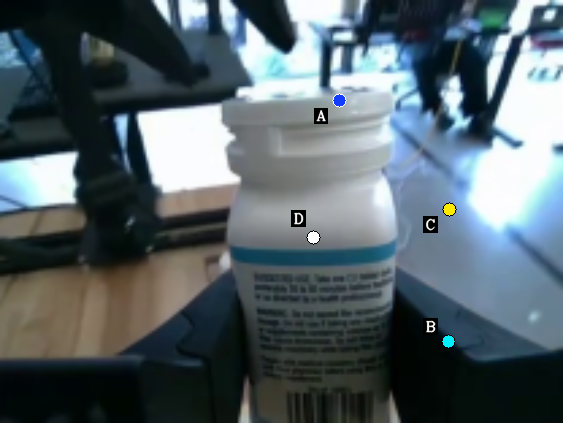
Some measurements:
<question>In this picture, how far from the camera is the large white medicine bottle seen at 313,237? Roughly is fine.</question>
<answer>0.07 meters</answer>
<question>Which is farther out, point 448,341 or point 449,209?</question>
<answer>point 449,209</answer>
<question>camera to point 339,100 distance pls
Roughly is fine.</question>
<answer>0.07 meters</answer>
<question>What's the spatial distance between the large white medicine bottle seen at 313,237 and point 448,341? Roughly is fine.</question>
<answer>0.03 meters</answer>
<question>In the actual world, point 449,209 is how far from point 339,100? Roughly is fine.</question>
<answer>2.24 meters</answer>
